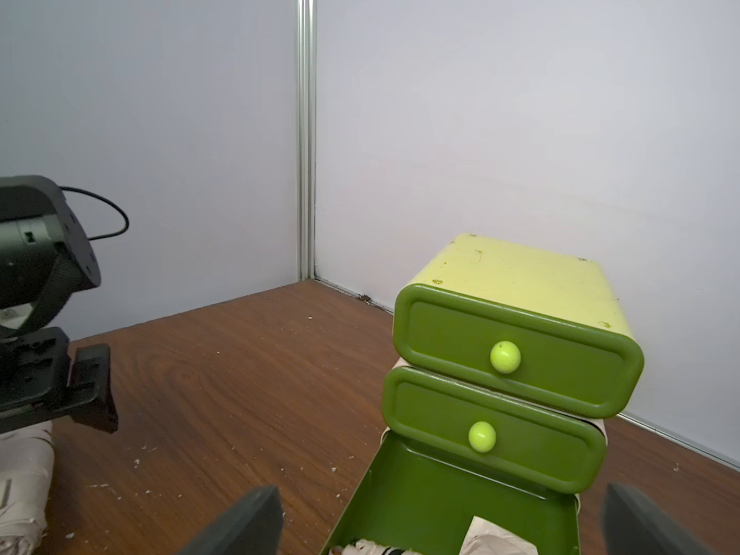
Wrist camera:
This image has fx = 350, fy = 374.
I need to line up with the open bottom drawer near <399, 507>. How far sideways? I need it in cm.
left: 2.2 centimetres
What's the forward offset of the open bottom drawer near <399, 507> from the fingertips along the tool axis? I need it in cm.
17.7 centimetres
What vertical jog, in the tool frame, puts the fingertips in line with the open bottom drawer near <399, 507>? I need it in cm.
down: 25.0 centimetres
